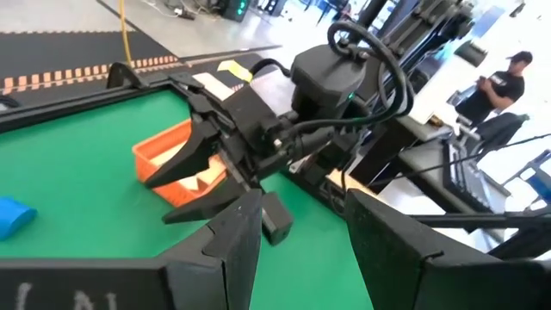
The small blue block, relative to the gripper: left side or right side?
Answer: left
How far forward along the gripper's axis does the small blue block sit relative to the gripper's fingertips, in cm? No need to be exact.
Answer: 14
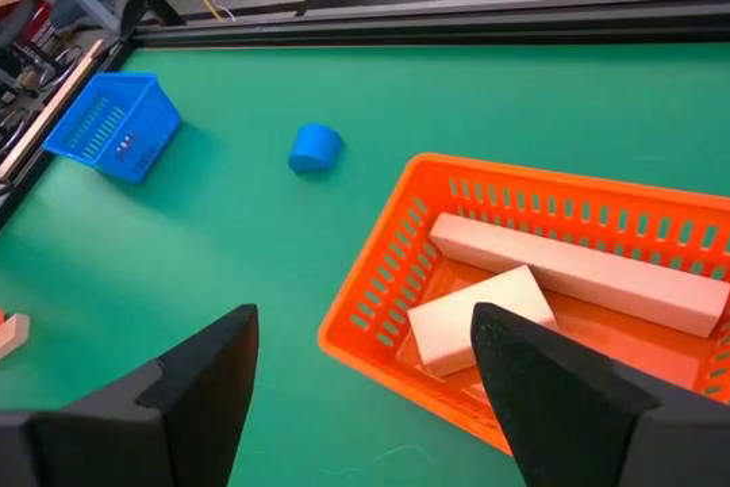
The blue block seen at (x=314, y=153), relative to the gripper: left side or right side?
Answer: left
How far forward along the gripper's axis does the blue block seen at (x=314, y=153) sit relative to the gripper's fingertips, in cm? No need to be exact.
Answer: 23
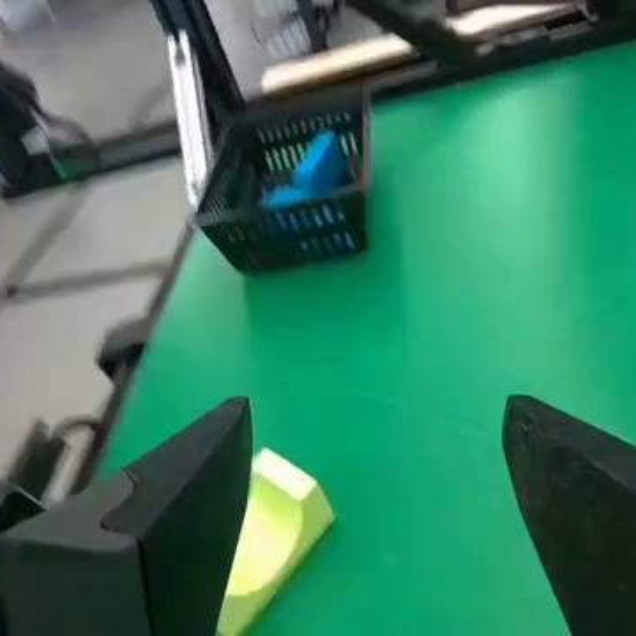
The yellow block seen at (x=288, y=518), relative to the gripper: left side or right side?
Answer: left
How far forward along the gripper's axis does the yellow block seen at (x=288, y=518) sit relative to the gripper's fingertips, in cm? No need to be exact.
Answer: 8
